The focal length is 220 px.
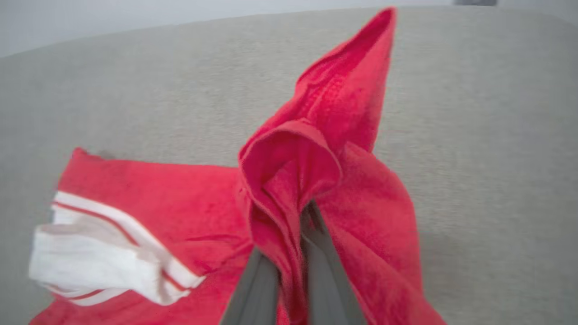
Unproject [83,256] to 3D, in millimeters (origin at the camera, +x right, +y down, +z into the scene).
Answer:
(-159, 74, 165)

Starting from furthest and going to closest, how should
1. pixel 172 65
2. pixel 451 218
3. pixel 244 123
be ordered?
1. pixel 172 65
2. pixel 244 123
3. pixel 451 218

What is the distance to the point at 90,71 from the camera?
35.8 cm

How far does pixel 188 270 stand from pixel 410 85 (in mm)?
265

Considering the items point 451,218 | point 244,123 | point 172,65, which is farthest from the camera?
point 172,65

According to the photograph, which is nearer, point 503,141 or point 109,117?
point 503,141

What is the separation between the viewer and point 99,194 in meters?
0.209

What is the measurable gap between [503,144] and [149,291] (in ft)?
1.012

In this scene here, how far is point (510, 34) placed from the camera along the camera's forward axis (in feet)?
0.810

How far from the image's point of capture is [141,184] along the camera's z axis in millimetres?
216

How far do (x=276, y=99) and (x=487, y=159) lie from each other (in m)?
0.201

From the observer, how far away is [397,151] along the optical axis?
194 mm

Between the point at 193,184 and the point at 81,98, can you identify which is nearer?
the point at 193,184

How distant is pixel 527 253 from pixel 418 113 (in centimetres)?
13.4

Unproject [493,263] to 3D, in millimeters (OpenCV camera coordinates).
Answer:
(145, 72, 151)

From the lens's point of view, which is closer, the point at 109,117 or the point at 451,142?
the point at 451,142

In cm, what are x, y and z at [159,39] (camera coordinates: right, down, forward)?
(-21.3, -20.1, 35.8)

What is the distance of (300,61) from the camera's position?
0.867 feet

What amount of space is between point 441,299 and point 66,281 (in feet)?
0.917

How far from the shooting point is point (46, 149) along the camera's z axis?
0.288 metres

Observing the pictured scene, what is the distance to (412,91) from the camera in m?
0.220

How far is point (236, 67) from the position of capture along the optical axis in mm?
279

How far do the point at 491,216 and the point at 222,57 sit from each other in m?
0.330
